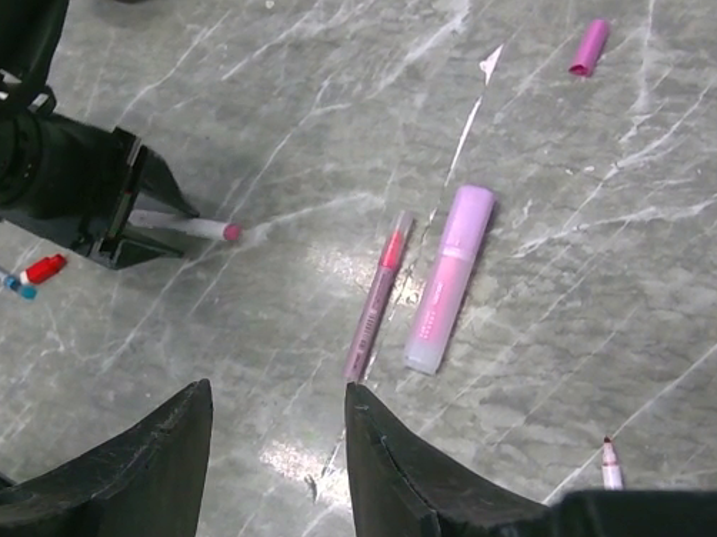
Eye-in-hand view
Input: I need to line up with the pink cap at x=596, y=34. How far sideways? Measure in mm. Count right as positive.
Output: 185
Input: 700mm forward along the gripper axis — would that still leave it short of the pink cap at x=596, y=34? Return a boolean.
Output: False
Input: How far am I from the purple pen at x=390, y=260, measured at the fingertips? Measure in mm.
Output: 231
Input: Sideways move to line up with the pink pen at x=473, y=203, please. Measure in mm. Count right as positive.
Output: 112
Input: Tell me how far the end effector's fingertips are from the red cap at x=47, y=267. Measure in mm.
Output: 378
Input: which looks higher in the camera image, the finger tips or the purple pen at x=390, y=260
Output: The purple pen at x=390, y=260
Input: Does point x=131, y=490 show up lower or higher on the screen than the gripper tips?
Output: Lower
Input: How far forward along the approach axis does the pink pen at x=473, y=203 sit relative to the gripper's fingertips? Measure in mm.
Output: 196
